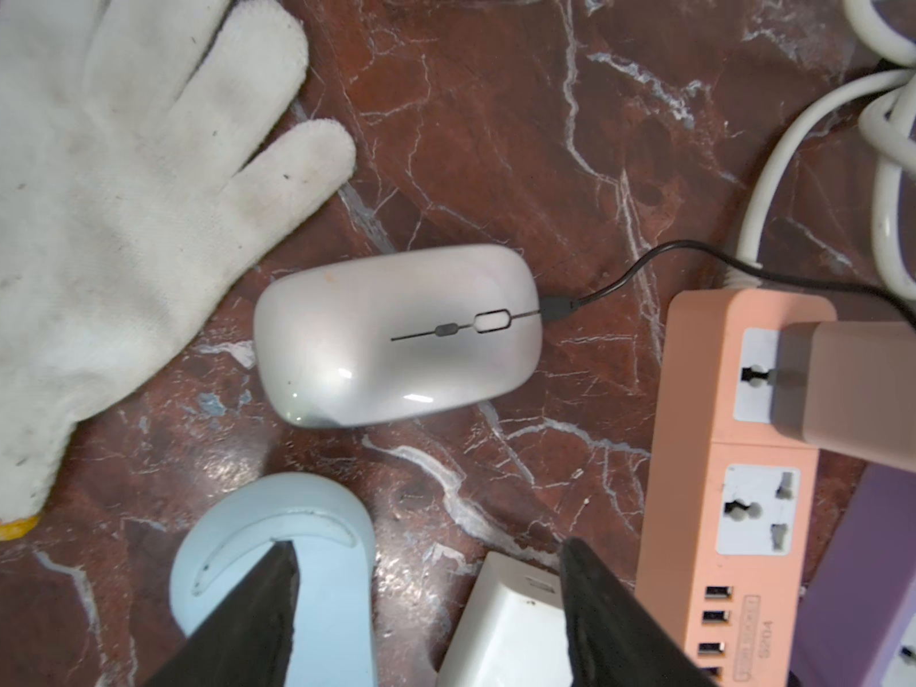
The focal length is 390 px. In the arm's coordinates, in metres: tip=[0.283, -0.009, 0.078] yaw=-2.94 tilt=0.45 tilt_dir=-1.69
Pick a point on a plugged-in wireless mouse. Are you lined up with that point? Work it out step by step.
Plugged-in wireless mouse: at (395, 335)
Going straight down, the gripper lands at: (404, 461)
Error right in the image ≈ -0.005 m
Error up in the image ≈ 0.051 m
Image right, in the arm's axes = (cos(yaw), sin(yaw)) = (cos(-2.94), sin(-2.94)) = (-0.980, -0.200)
Image up, in the arm's axes = (-sin(yaw), cos(yaw)) = (0.200, -0.980)
Move = error right × image right + error up × image up = -0.005 × (-0.980, -0.200) + 0.051 × (0.200, -0.980) = (0.015, -0.049) m
New position = tip + move = (0.283, -0.009) + (0.015, -0.049) = (0.298, -0.058) m
Length of the move = √(0.015² + (-0.049)²) = 0.051 m
Lined up (within 0.02 m)? 0.051 ≥ 0.02, so no
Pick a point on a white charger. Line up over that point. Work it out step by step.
White charger: at (506, 624)
Going straight down, the gripper lands at: (404, 461)
Error right in the image ≈ 0.037 m
Error up in the image ≈ -0.053 m
Image right, in the arm's axes = (cos(yaw), sin(yaw)) = (cos(-2.94), sin(-2.94)) = (-0.980, -0.200)
Image up, in the arm's axes = (-sin(yaw), cos(yaw)) = (0.200, -0.980)
Move = error right × image right + error up × image up = 0.037 × (-0.980, -0.200) + (-0.053) × (0.200, -0.980) = (-0.047, 0.045) m
New position = tip + move = (0.283, -0.009) + (-0.047, 0.045) = (0.236, 0.036) m
Length of the move = √((-0.047)² + 0.045²) = 0.065 m
Lined up already (within 0.02 m)? 0.065 ≥ 0.02, so no
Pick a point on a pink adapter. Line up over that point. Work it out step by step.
Pink adapter: at (882, 393)
Going straight down, the gripper lands at: (404, 461)
Error right in the image ≈ 0.138 m
Error up in the image ≈ 0.034 m
Image right, in the arm's axes = (cos(yaw), sin(yaw)) = (cos(-2.94), sin(-2.94)) = (-0.980, -0.200)
Image up, in the arm's axes = (-sin(yaw), cos(yaw)) = (0.200, -0.980)
Move = error right × image right + error up × image up = 0.138 × (-0.980, -0.200) + 0.034 × (0.200, -0.980) = (-0.128, -0.061) m
New position = tip + move = (0.283, -0.009) + (-0.128, -0.061) = (0.155, -0.070) m
Length of the move = √((-0.128)² + (-0.061)²) = 0.142 m
Lined up already (within 0.02 m)? 0.142 ≥ 0.02, so no
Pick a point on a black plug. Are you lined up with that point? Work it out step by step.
Black plug: at (556, 310)
Going straight down, the gripper lands at: (404, 461)
Error right in the image ≈ 0.064 m
Error up in the image ≈ 0.059 m
Image right, in the arm's axes = (cos(yaw), sin(yaw)) = (cos(-2.94), sin(-2.94)) = (-0.980, -0.200)
Image up, in the arm's axes = (-sin(yaw), cos(yaw)) = (0.200, -0.980)
Move = error right × image right + error up × image up = 0.064 × (-0.980, -0.200) + 0.059 × (0.200, -0.980) = (-0.051, -0.071) m
New position = tip + move = (0.283, -0.009) + (-0.051, -0.071) = (0.232, -0.080) m
Length of the move = √((-0.051)² + (-0.071)²) = 0.087 m
Lined up (within 0.02 m)? 0.087 ≥ 0.02, so no
